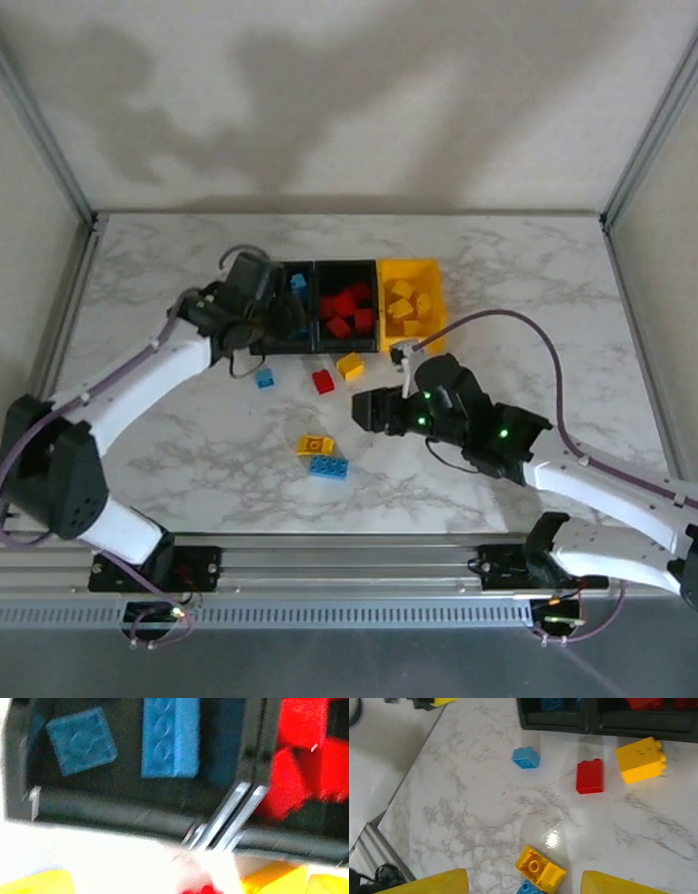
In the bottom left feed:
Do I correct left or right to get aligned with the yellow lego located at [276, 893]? right
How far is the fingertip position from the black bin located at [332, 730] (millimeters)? 247 millimeters
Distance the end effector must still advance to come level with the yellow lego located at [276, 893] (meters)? 0.104 meters
